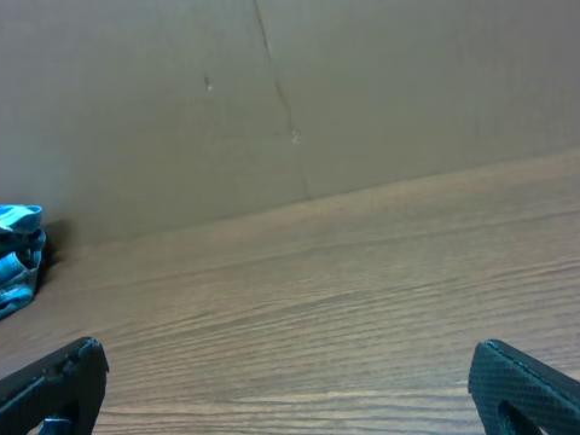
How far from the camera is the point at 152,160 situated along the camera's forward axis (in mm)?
645

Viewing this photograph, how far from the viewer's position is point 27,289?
0.61 metres

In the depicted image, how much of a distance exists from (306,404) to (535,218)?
0.32 metres

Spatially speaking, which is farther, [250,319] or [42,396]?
[250,319]

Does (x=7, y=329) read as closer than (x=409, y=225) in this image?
No

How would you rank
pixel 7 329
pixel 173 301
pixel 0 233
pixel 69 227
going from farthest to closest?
1. pixel 69 227
2. pixel 0 233
3. pixel 7 329
4. pixel 173 301

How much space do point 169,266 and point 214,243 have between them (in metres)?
0.07

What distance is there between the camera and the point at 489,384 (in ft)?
0.29

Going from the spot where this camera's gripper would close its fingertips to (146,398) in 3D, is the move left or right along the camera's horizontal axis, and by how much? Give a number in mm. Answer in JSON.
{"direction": "left", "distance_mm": 130}

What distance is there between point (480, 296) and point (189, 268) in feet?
1.23

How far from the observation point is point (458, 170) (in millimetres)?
589

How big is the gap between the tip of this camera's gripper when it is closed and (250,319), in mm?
332

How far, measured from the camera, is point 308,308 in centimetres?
40.4

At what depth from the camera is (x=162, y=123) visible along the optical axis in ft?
2.01

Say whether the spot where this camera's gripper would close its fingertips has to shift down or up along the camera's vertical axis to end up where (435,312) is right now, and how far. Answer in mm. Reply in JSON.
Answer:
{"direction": "down", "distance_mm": 50}

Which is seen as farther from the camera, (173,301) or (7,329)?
(7,329)

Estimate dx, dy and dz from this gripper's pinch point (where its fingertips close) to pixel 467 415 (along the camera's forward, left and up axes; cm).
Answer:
(16.5, -11.9, -9.7)

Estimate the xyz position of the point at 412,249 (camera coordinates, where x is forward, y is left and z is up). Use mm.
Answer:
(443, -139, -36)

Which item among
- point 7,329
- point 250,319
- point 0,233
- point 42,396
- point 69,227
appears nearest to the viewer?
point 42,396

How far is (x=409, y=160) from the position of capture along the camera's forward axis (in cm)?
59.2

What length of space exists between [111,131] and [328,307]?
18.17 inches

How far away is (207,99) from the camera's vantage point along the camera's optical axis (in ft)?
1.93

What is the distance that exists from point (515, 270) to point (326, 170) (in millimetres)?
317

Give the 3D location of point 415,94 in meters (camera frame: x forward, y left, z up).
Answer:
(0.549, -0.176, 0.172)

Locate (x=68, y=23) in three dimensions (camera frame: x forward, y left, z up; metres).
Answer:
(0.554, 0.318, 0.278)

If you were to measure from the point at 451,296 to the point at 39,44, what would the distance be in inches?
25.66

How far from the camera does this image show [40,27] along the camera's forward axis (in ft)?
1.84
